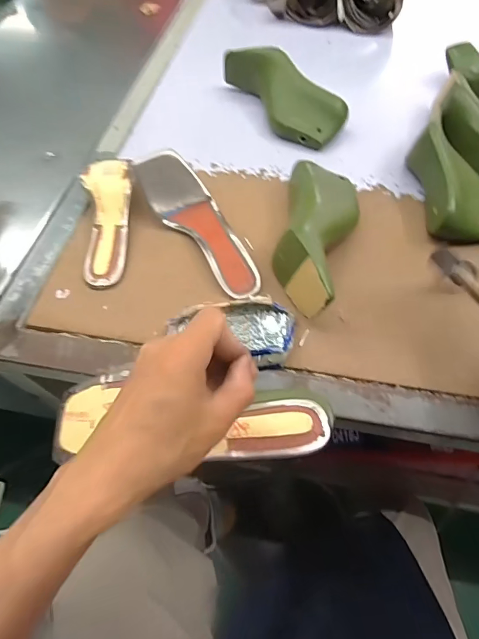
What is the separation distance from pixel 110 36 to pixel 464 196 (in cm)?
127.4

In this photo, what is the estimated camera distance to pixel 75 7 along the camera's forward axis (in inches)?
46.33

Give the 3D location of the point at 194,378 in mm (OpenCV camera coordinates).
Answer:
(-26, 34, 242)

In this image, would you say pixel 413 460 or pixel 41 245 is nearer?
pixel 41 245

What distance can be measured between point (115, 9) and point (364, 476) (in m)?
1.461

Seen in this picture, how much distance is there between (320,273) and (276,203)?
0.183m

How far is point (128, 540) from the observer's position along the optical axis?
1.093 feet

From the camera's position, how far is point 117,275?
1.636 feet

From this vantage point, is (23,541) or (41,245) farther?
(41,245)

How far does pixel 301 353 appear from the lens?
0.436 m

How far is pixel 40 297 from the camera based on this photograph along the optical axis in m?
0.502

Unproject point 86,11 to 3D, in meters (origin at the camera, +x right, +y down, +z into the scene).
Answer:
(-0.467, -0.940, 1.188)

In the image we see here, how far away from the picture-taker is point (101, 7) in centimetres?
119.1

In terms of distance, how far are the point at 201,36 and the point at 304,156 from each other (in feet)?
1.340

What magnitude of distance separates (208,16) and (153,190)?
0.551 m

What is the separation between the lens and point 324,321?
1.480 ft

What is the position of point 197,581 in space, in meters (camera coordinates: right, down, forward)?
(-0.036, 0.230, 0.381)

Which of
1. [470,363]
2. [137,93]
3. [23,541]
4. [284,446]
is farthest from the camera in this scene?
[137,93]

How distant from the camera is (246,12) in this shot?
0.800 meters

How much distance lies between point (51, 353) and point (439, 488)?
0.658 meters

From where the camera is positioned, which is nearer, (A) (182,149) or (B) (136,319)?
(B) (136,319)

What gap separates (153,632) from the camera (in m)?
0.329

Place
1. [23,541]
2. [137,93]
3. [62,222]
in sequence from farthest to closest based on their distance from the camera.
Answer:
[137,93] → [62,222] → [23,541]
